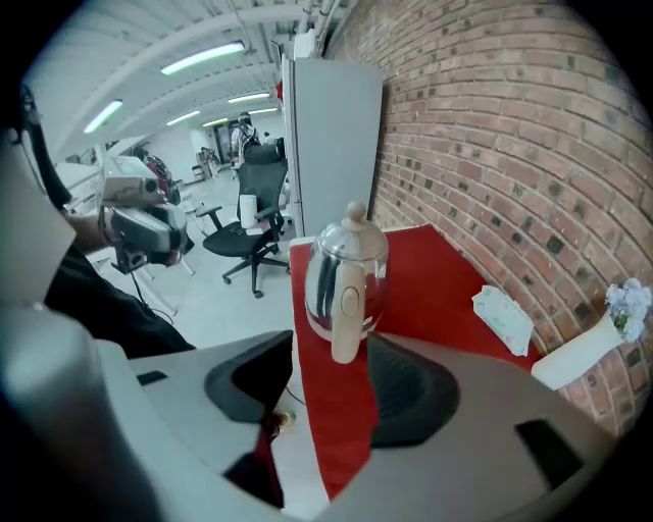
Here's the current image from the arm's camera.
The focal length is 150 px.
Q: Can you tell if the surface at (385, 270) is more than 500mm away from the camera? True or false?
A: False
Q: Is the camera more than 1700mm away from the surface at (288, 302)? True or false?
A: False
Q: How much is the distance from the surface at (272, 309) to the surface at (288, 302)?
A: Going straight from the surface at (272, 309) to the surface at (288, 302) covers 129mm.
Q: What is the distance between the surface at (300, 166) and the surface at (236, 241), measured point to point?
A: Taking depth into account, the surface at (300, 166) and the surface at (236, 241) are 671mm apart.
